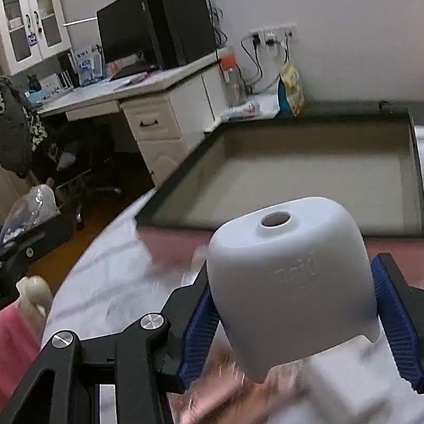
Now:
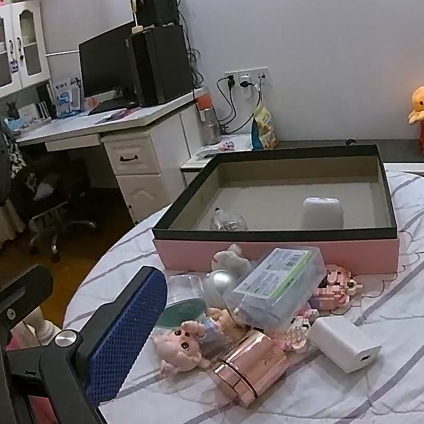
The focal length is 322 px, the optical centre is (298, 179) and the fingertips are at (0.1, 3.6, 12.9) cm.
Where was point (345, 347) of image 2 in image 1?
[341, 399]
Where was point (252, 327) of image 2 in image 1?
[230, 357]
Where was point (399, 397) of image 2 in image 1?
out of view
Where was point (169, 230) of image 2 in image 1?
[153, 219]
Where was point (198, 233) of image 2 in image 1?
[191, 220]
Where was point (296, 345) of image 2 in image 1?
[283, 385]
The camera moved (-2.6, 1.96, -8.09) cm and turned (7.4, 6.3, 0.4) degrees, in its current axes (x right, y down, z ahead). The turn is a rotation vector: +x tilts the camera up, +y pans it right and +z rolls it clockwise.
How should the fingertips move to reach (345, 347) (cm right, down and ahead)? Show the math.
Match in image 1: (341, 399)
Lens distortion: too large to triangulate
Depth by eye: about 22.1 cm
Right of the camera: about 3.6 cm
Down from the camera: about 12.9 cm
Offset = (right, down, depth) - fingertips = (3.6, 12.9, 22.1) - (0.1, 3.6, 12.9) = (3.5, 9.3, 9.2) cm
Would the fingertips close on that exact spot? no
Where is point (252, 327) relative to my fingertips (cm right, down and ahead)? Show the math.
Match in image 1: (230, 357)
Lens distortion: large, but it mostly cancels out here
Corrected for the turn = (230, 357) rotated by (-7.4, -6.3, -0.4) degrees = (186, 424)
Shift in y = 424 - 327 = 97 px
Pixels from centre = 424 - 179 = 245 px
Depth = (focal length * move down - pixels from centre * move ahead) / shift = (322 * 1.96 - 245 * (-8.09)) / 97 = (631.12 - (-1982.05)) / 97 = 2613.17 / 97 = 26.9 cm
Right of the camera: about -4.2 cm
Down from the camera: about 13.5 cm
Offset = (right, down, depth) - fingertips = (-4.2, 13.5, 26.9) - (0.1, 3.6, 12.9) = (-4.3, 9.9, 14.0) cm
Would the fingertips close on that exact spot? no
